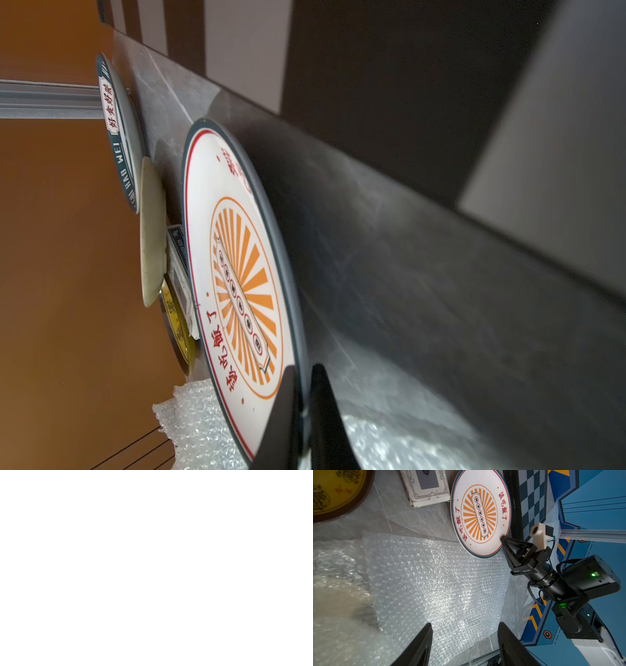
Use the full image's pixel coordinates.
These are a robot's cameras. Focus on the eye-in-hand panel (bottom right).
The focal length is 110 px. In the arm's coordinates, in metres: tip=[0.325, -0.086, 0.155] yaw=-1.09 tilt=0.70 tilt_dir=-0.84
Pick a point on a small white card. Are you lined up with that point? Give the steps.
Small white card: at (426, 487)
Where the gripper would land if lowered vertically: (417, 577)
Offset right in the image ≈ 0.023 m
Offset up in the image ≈ 0.130 m
Image right, in the arm's axes = (cos(yaw), sin(yaw)) = (cos(-1.09), sin(-1.09)) = (0.462, -0.887)
Image up, in the arm's axes = (-sin(yaw), cos(yaw)) = (0.887, 0.462)
Move = offset right * image right + offset up * image up = 0.023 * (0.462, -0.887) + 0.130 * (0.887, 0.462) = (0.126, 0.040) m
Goal = tip + move = (0.325, -0.086) + (0.126, 0.040) = (0.451, -0.046) m
Length of the move = sqrt(0.126^2 + 0.040^2) = 0.132 m
Lined up (within 0.02 m)? 0.132 >= 0.02, so no
